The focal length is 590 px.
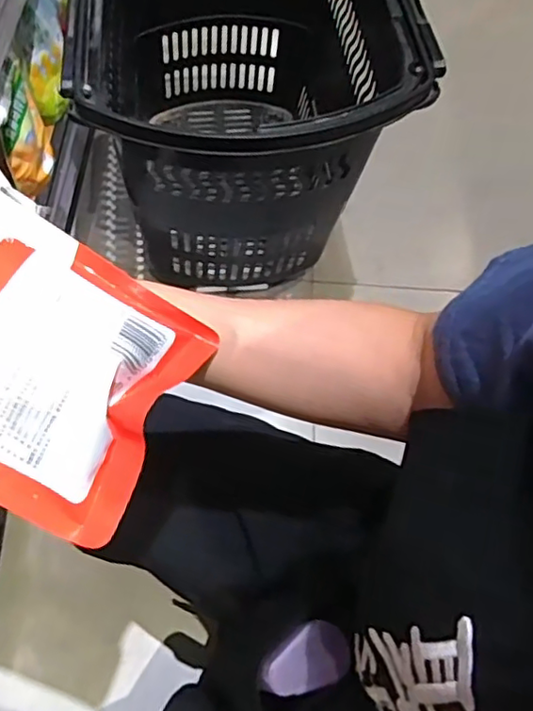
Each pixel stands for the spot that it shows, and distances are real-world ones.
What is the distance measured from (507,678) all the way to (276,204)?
541 mm

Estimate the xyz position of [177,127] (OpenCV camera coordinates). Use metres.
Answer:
(-0.152, -0.390, 0.965)

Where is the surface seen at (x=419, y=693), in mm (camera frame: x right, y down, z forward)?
(53, 121, 236)

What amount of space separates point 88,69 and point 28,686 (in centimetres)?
66.9

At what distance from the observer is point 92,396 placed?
0.301 metres

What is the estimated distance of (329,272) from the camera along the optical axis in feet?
2.987

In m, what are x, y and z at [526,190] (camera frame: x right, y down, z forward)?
(0.435, -0.285, 1.053)

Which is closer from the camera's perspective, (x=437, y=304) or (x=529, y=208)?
(x=437, y=304)

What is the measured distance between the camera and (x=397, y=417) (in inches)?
14.31

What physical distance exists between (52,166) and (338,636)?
2.377 ft

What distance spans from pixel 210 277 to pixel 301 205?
0.184m

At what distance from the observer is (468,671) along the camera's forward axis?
8.85 inches

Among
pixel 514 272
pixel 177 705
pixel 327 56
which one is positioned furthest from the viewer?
pixel 327 56

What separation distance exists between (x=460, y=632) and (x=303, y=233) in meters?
0.609

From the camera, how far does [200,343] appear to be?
1.126ft

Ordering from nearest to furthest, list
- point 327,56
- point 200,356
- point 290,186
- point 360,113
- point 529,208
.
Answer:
1. point 200,356
2. point 360,113
3. point 290,186
4. point 327,56
5. point 529,208

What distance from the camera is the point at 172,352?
0.335m

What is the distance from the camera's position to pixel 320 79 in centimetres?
97.1

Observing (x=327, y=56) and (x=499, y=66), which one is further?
(x=499, y=66)

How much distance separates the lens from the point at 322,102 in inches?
39.72

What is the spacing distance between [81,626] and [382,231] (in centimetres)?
72.6

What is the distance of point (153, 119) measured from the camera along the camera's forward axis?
0.953 m

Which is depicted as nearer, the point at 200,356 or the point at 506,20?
the point at 200,356
